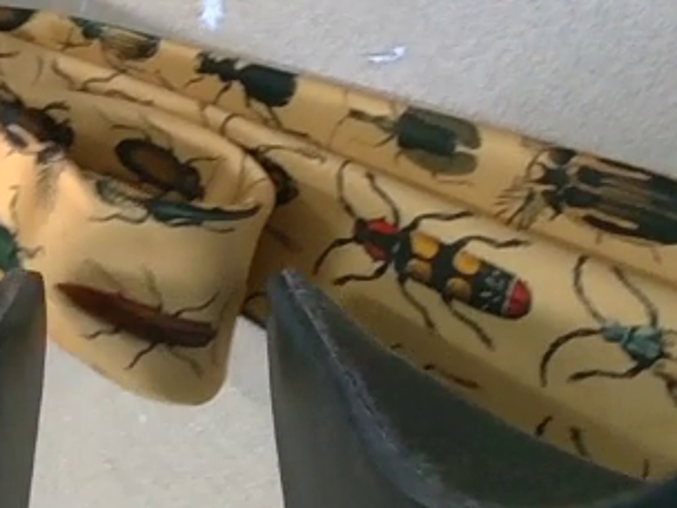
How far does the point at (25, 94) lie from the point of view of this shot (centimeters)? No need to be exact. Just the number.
17
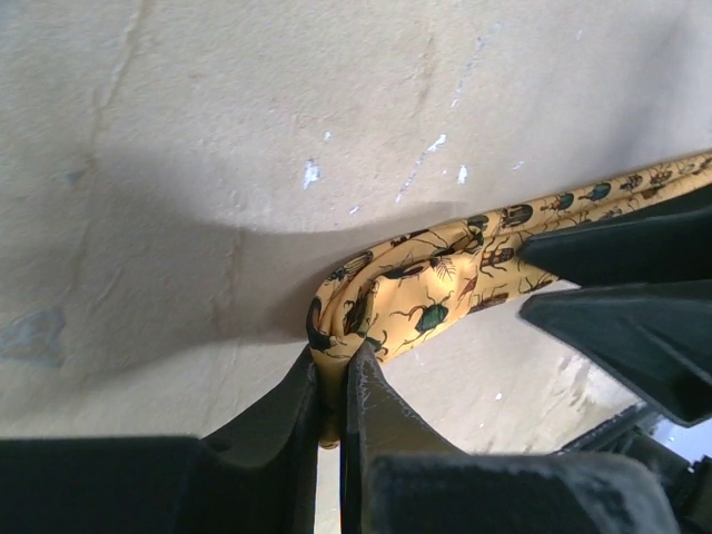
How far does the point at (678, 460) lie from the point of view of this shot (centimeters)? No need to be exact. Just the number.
47
